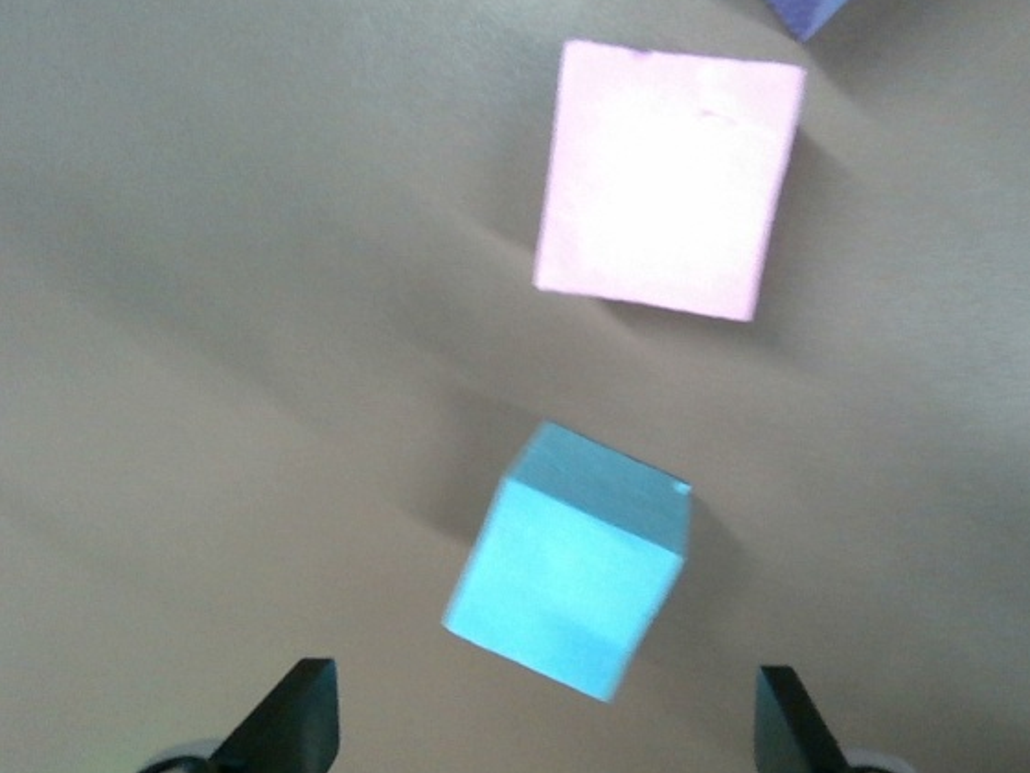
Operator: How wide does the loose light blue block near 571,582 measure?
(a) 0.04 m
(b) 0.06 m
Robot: (b)
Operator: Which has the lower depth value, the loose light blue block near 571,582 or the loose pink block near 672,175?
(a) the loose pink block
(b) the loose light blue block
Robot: (a)
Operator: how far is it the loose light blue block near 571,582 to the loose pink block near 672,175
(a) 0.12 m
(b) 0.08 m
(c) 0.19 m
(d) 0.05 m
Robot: (a)
